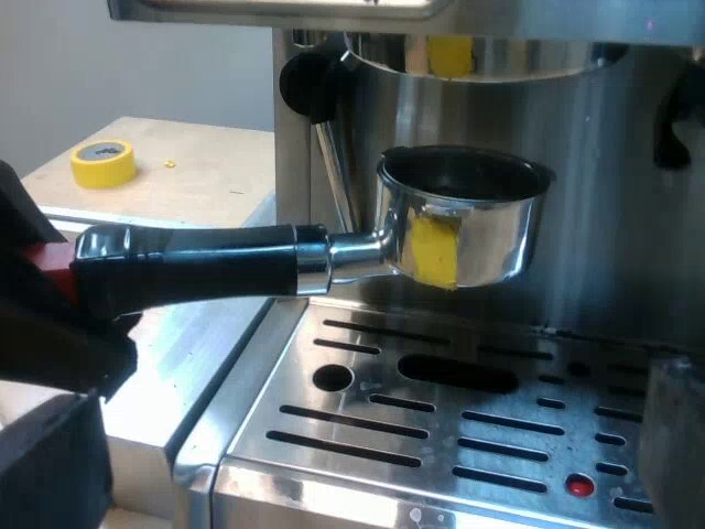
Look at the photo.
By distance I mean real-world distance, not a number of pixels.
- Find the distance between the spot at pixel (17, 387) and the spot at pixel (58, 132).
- 557 mm
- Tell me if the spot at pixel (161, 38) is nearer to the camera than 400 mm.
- no
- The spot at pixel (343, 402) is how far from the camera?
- 303 mm
